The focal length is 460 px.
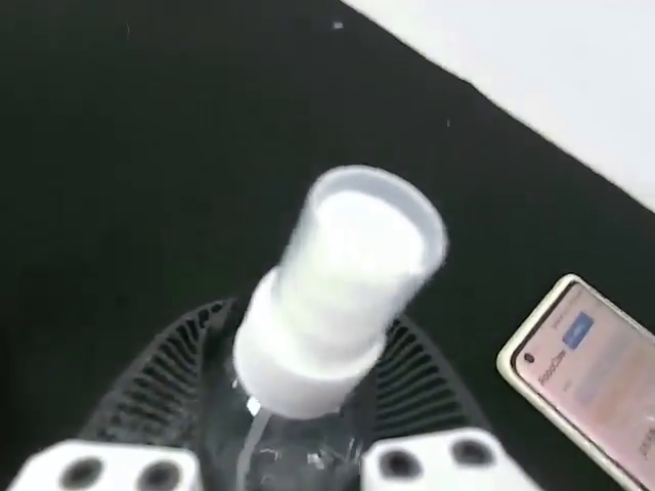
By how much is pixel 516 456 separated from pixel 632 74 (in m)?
0.24

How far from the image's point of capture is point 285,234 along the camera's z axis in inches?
9.17

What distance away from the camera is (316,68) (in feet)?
1.03

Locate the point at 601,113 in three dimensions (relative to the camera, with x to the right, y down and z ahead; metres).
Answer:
(0.184, -0.084, 0.307)

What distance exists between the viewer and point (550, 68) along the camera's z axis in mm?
314

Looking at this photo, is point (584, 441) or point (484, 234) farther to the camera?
point (484, 234)

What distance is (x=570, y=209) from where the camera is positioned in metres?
0.28

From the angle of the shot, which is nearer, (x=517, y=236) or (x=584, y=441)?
(x=584, y=441)

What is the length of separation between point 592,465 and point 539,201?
14.7 centimetres

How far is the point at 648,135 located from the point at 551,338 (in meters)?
0.17

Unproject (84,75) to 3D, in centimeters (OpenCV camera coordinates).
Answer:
(-14.1, -9.9, 27.8)

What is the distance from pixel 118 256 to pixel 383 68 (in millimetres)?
219

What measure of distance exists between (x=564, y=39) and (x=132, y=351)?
31.2 centimetres

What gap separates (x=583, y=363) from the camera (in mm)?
209

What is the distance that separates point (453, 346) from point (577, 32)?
0.727 ft

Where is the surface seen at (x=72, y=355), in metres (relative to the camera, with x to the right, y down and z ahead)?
(-0.099, 0.046, 0.186)

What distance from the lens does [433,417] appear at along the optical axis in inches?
3.62

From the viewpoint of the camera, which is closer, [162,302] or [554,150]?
[162,302]

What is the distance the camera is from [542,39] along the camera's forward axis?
0.31 meters

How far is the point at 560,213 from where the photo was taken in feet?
0.90

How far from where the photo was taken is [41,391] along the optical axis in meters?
0.18
